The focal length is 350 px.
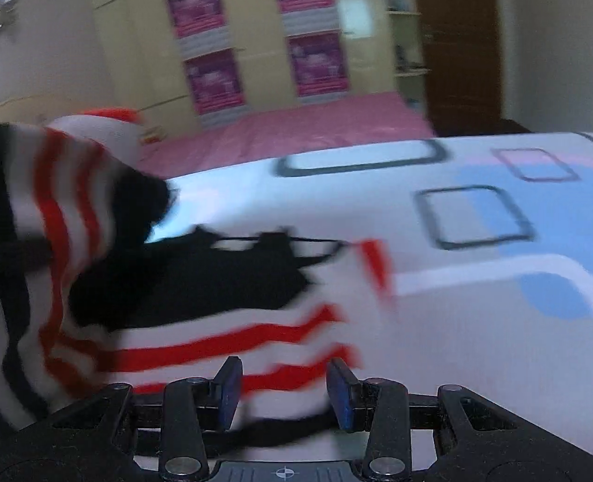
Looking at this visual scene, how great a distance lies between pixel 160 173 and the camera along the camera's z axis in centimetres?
151.6

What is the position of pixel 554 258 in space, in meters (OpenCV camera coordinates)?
(0.227, 0.008, 0.244)

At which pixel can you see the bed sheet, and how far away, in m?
(519,295), 0.221 m

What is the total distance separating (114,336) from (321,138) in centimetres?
120.6

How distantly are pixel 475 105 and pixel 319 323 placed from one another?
3.329m

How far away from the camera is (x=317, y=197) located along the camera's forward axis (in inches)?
15.58

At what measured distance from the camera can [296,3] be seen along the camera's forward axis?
6.545 ft

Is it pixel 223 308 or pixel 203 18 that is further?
pixel 203 18

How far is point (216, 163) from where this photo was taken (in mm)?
1308

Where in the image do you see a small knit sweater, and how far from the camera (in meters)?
(211,328), 0.230 meters

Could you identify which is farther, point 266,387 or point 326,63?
point 326,63

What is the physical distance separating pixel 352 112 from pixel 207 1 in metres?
1.436

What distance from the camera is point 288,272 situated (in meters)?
0.268

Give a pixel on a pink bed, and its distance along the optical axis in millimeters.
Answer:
(309, 123), 1527 millimeters

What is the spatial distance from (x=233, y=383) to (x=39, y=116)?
82.48 inches

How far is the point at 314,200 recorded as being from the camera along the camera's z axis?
1.284 feet

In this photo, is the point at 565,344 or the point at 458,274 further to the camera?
the point at 458,274

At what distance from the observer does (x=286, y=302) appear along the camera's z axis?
0.239m

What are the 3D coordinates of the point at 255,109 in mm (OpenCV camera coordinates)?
(-293, -979, 2430)

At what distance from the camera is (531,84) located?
2286 mm

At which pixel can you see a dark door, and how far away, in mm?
(458, 39), 2444 mm
